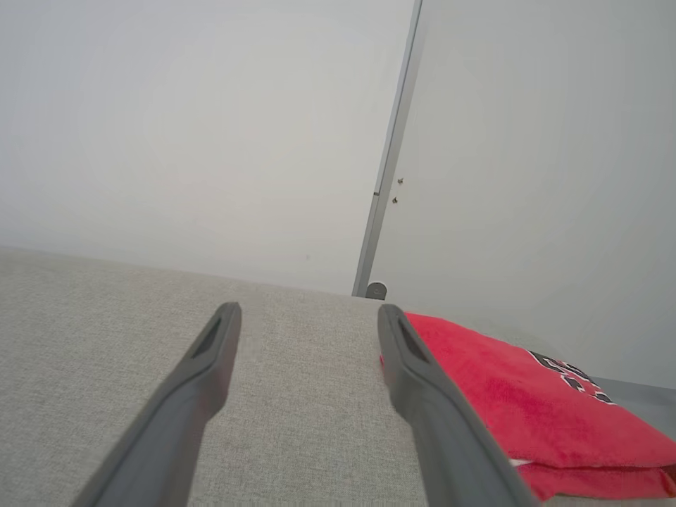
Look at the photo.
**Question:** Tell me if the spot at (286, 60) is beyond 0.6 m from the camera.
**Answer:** no

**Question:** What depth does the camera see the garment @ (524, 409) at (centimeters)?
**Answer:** 27.2 cm

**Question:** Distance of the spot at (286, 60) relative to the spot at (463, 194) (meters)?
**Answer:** 0.381 m

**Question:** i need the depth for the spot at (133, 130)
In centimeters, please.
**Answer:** 51.5 cm

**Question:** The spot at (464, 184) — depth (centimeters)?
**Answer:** 64.5 cm

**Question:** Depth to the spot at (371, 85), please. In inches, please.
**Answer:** 20.7 in

